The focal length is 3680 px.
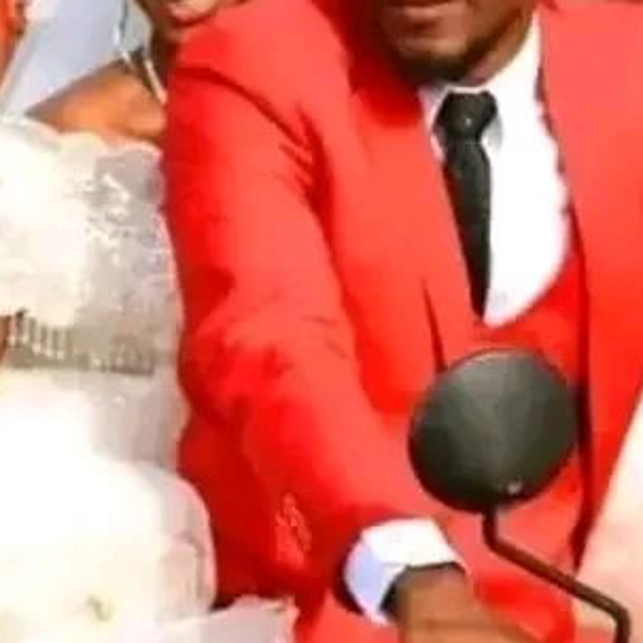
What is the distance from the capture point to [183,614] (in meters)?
3.68

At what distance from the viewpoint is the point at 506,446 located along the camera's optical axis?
277cm

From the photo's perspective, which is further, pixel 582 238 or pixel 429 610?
pixel 582 238

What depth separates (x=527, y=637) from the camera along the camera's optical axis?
2822 mm

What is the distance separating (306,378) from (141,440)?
74 cm

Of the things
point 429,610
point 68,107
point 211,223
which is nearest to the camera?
point 429,610

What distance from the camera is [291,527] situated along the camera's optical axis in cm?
352

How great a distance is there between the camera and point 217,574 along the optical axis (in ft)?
12.1

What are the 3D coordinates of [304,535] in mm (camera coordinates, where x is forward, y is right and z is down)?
(3419, -16, 199)

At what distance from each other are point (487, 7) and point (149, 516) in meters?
0.68

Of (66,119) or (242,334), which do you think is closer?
(242,334)

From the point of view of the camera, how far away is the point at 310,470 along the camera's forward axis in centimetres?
309

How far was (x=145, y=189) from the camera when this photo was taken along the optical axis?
3873 millimetres

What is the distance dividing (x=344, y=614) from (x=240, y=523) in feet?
0.64

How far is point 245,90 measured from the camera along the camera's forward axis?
3458mm

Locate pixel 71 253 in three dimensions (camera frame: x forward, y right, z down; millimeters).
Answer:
(3816, -259, -70)

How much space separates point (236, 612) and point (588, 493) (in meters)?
0.37

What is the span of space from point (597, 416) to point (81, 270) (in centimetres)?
59

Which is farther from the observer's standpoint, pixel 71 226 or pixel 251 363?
pixel 71 226

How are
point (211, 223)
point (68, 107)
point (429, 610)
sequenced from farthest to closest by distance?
point (68, 107), point (211, 223), point (429, 610)

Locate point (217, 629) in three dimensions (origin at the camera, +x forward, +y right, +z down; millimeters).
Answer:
(3544, -100, 296)

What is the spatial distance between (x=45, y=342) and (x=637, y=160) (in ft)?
2.33

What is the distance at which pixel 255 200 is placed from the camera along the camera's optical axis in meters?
3.36
